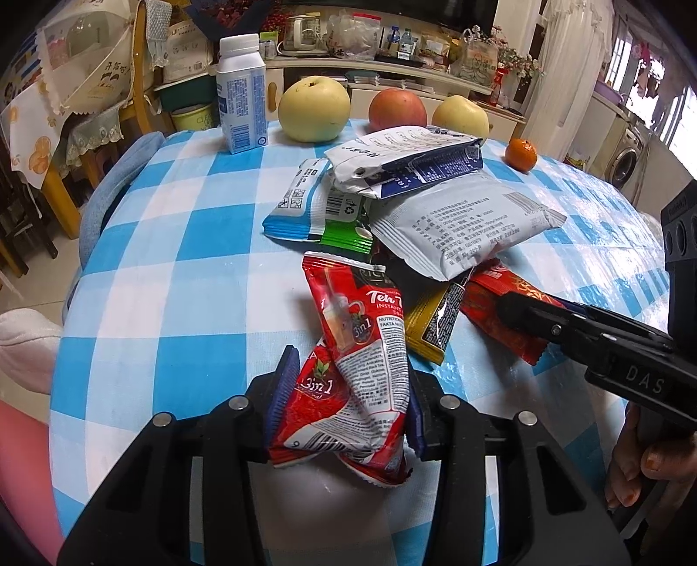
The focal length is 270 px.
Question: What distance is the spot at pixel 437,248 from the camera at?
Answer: 12.9 cm.

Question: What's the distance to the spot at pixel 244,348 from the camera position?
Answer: 12.9 cm.

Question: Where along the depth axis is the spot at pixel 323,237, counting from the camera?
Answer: 15.9 cm.

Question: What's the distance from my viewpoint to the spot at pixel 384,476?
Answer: 7.9 cm.

